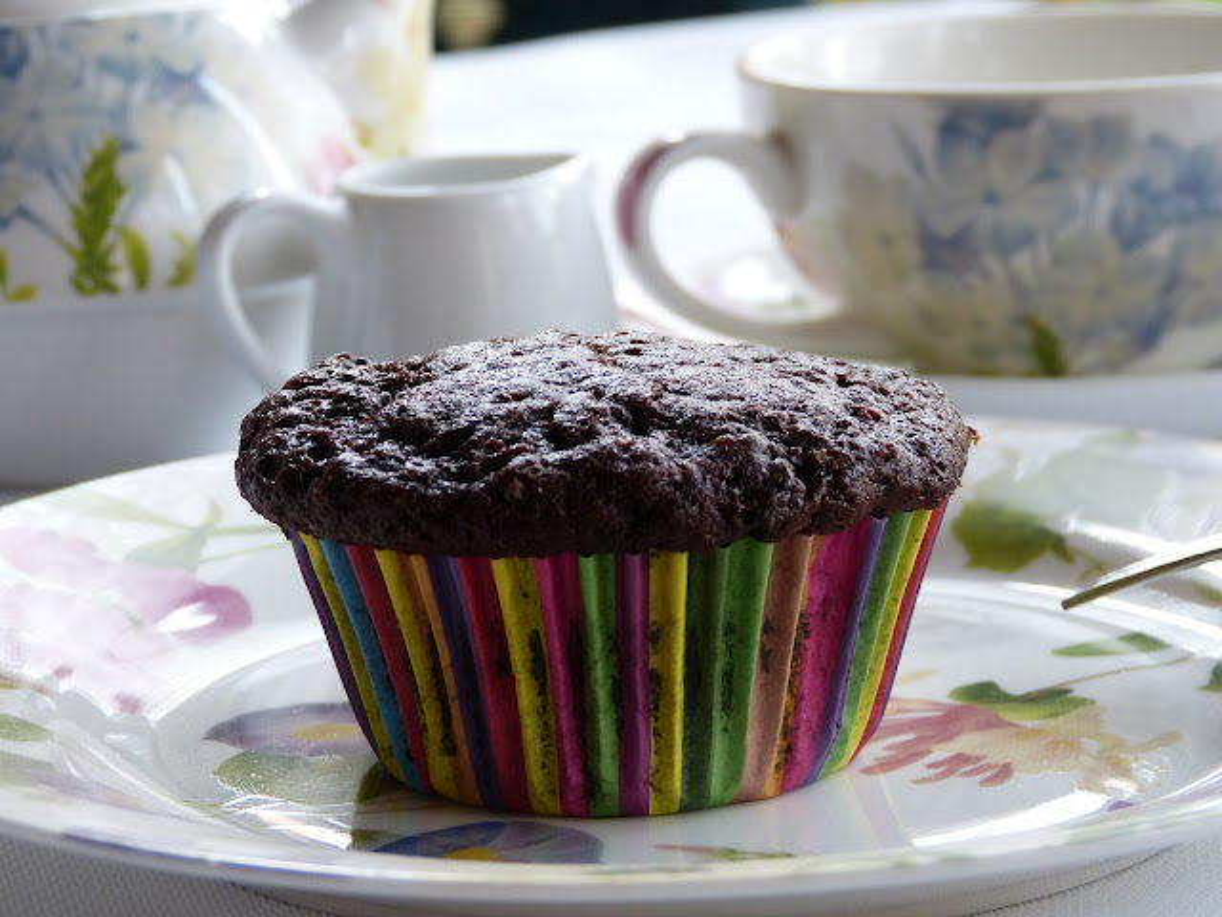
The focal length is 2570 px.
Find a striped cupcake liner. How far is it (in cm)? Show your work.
Pixel: (623, 667)
Edge pixels: (342, 679), (898, 650)
Size in the image = √((898 − 342)² + (679 − 650)²) = 557 px
True size ≈ 6.1 cm
Depth = focal length × true size ÷ size in the image = 2570 × 6.1 ÷ 557 = 28.1 cm
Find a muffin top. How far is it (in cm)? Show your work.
Pixel: (592, 446)
Edge pixels: (237, 457), (970, 440)
Size in the image = √((970 − 237)² + (457 − 440)²) = 733 px
True size ≈ 7.9 cm
Depth = focal length × true size ÷ size in the image = 2570 × 7.9 ÷ 733 = 27.7 cm
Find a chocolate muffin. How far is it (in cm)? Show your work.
Pixel: (610, 556)
Edge pixels: (243, 493), (919, 574)
Size in the image = √((919 − 243)² + (574 − 493)²) = 681 px
True size ≈ 7.5 cm
Depth = focal length × true size ÷ size in the image = 2570 × 7.5 ÷ 681 = 28.3 cm
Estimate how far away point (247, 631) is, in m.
0.33
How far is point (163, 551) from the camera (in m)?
0.34
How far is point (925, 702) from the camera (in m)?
0.31
